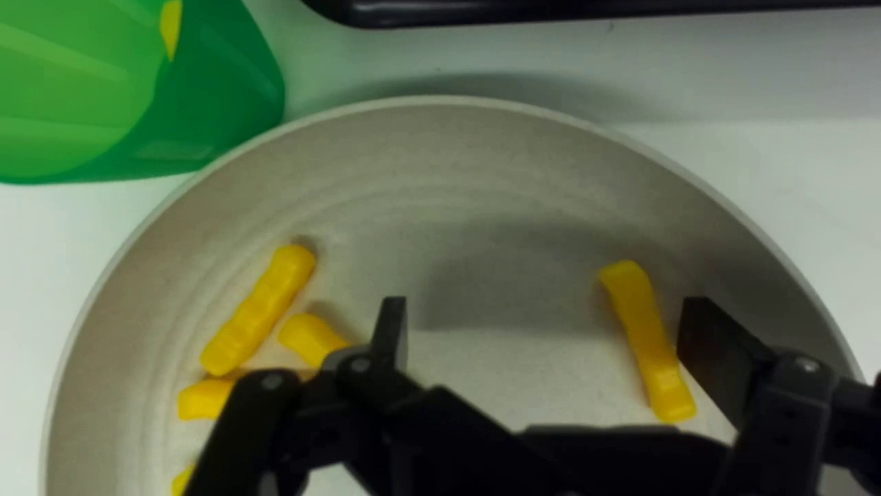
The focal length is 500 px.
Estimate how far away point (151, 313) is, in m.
0.174
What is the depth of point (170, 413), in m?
0.184
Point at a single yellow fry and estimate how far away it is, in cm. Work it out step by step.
Position in the image: (648, 337)
Opposite edges: (617, 263), (681, 421)
Size in the image = sqrt((681 - 617)**2 + (421 - 263)**2) = 170 px
Actual size ~ 5.6 cm
Distance = focal length * actual size / size in the image = 500 * 5.6 / 170 = 16.5 cm
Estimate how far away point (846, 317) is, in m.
0.166
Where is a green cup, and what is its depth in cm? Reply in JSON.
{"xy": [227, 96], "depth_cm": 13.5}
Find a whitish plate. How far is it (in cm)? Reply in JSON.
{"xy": [441, 114], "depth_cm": 14.4}
